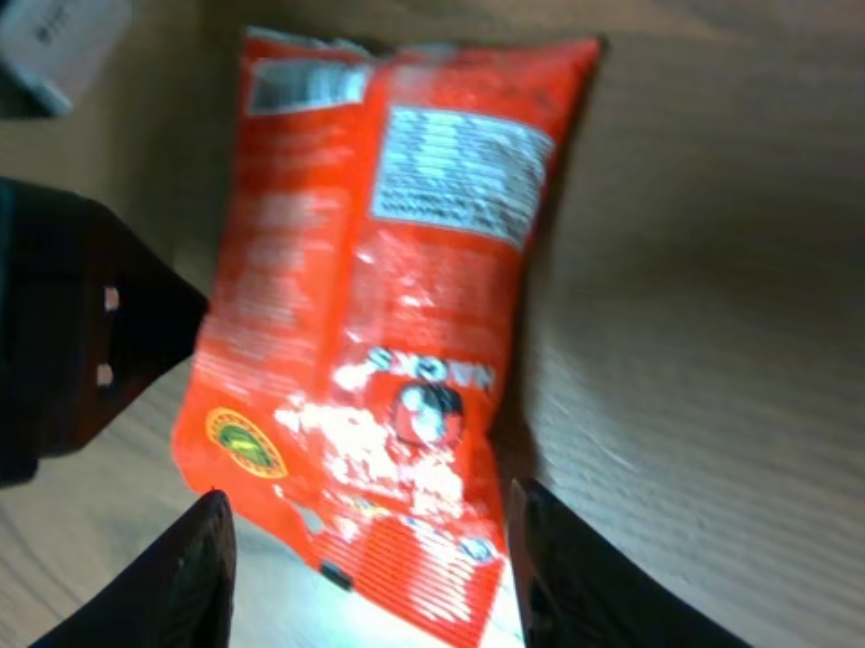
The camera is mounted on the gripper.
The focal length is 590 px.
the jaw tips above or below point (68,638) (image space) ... above
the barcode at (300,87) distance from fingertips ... 13.1 centimetres
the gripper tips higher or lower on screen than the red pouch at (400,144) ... lower
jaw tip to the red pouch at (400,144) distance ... 9.9 centimetres
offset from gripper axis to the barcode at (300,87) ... 1.8 centimetres to the left, then 6.2 centimetres up
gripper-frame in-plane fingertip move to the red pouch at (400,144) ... 1.1 centimetres to the right, then 5.0 centimetres up
